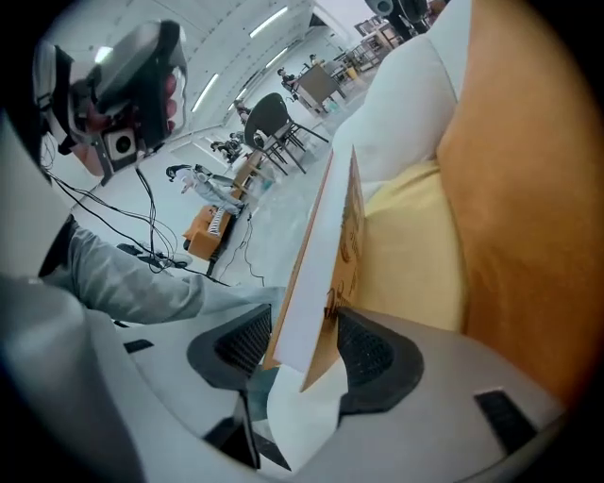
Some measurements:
Q: How far apart, point to point, are the spot at pixel <241, 180> and the spot at pixel <190, 172> (m)?
A: 1.19 m
Q: i need the depth for the spot at pixel <190, 172>
(in m)
A: 1.96 m
Q: depth from camera for the spot at pixel <285, 256>
(in m)
A: 0.87 m
Q: Is the spot at pixel <241, 180> more distant from the camera than 4 m?
A: nope
Q: The spot at pixel <274, 254> — depth (m)?
A: 0.98 m
Q: How far would I have to move to get from the spot at pixel <226, 262> to the spot at pixel <274, 254> in a straight line (m)?
A: 1.19 m
Q: distance from camera to the spot at pixel <226, 262> (m)?
A: 1.79 m
